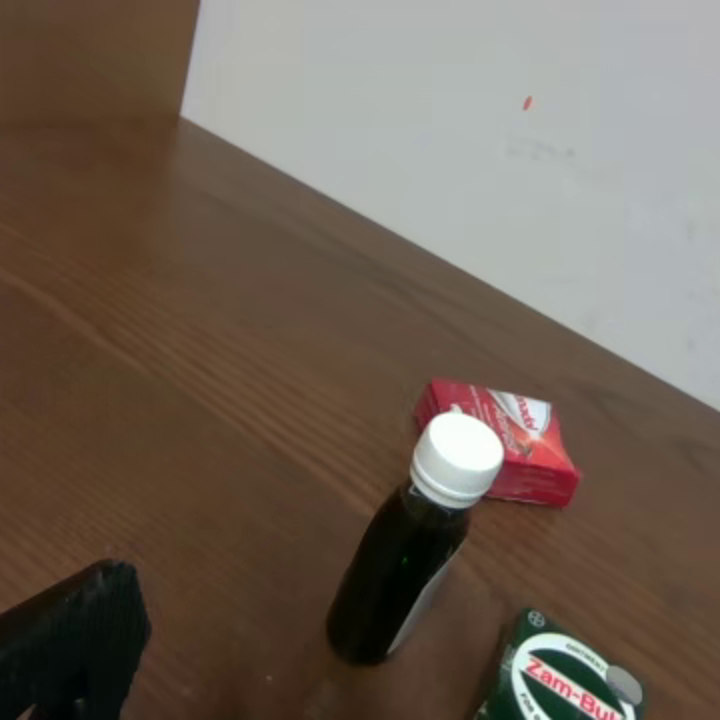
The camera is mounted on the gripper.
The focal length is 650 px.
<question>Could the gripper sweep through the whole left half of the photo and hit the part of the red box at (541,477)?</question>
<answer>No</answer>
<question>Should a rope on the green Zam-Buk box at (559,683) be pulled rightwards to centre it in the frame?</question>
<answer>No</answer>
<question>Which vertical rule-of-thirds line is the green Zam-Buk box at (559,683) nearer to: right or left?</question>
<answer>Right</answer>
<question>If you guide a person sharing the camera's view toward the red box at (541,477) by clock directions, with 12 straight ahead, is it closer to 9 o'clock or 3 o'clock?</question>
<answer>3 o'clock</answer>
